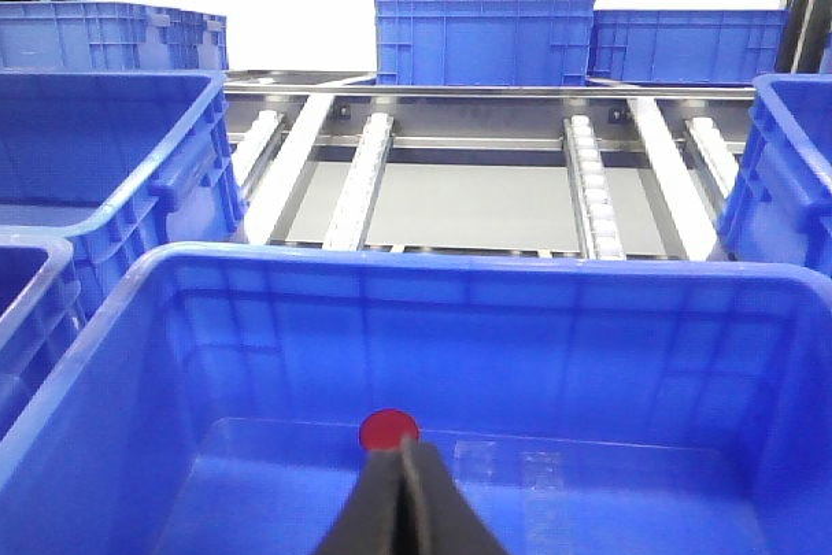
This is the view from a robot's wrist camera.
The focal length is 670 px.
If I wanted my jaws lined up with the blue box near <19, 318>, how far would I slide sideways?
Left 21.9cm.
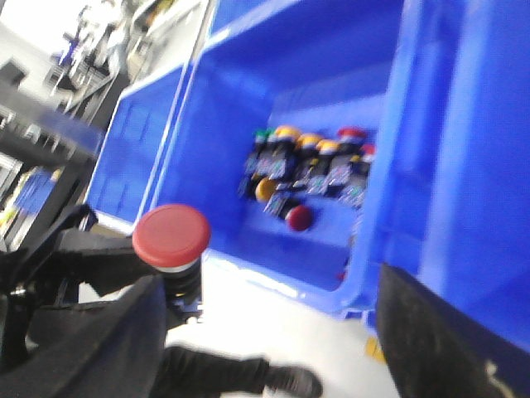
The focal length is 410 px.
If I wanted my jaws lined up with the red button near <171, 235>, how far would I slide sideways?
Left 5.0cm.
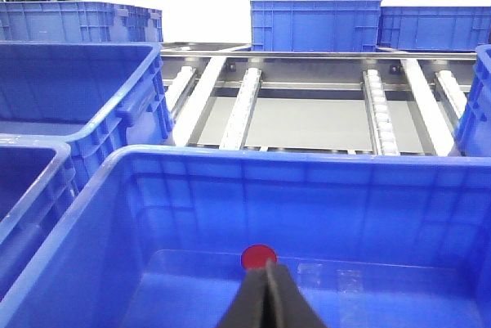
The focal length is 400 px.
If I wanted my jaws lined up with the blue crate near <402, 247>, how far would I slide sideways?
Right 16.7cm.
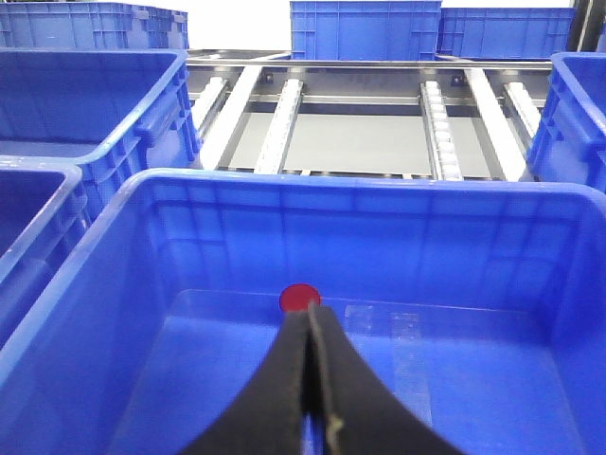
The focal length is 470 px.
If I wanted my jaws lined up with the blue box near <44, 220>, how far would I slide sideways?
Left 22.0cm.
